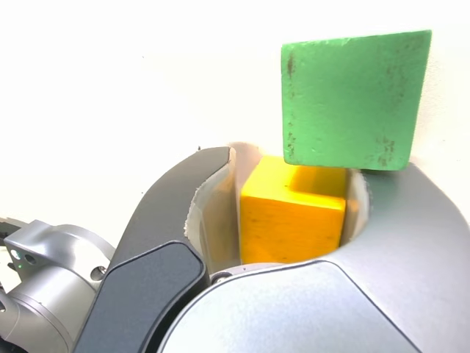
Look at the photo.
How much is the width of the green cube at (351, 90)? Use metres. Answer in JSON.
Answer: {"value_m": 0.038}
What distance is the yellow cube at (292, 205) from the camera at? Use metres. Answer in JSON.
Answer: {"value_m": 0.105}
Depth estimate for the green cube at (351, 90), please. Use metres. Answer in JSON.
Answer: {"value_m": 0.083}
